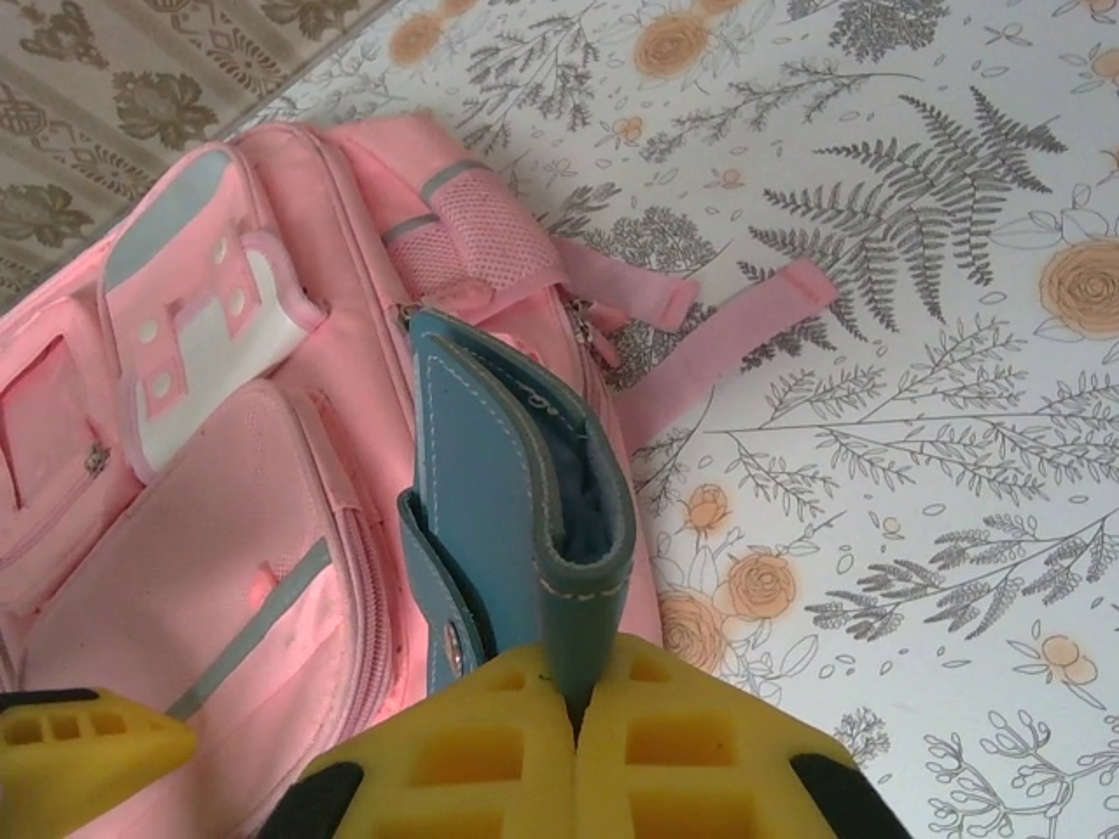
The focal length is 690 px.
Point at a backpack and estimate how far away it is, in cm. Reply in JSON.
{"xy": [207, 376], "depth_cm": 29.2}
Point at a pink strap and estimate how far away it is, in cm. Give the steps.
Location: (771, 306)
Opposite edges: (621, 422), (820, 271)
Apparent size = √((820 − 621)² + (422 − 271)²) = 250 px
Actual size ≈ 11.2 cm
Distance = focal length × actual size ÷ apparent size = 690 × 11.2 ÷ 250 = 30.9 cm
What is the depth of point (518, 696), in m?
0.07
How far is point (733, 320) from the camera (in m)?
0.31
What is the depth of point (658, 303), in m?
0.33
